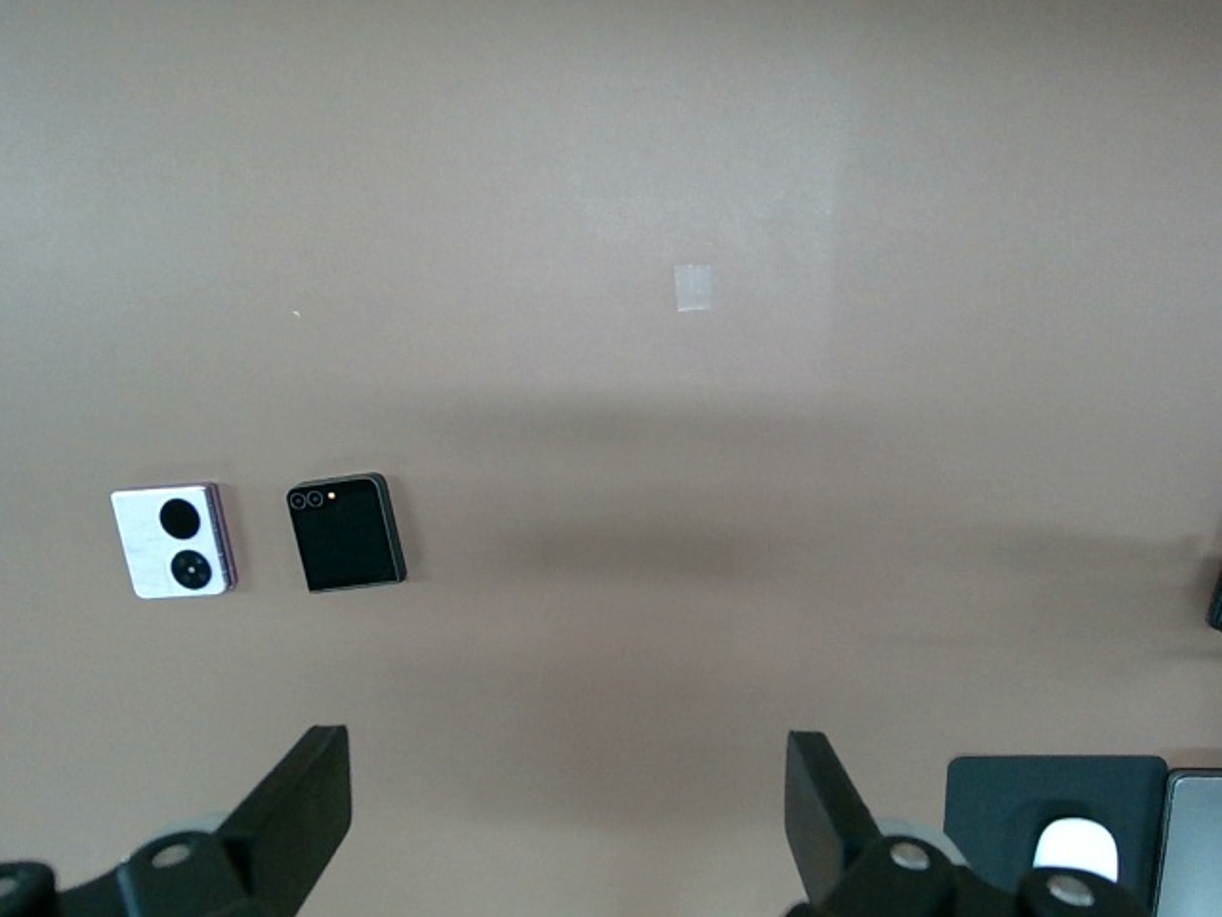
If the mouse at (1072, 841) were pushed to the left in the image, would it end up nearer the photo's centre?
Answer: yes
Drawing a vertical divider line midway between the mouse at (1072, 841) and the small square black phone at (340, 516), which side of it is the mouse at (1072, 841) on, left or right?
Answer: right
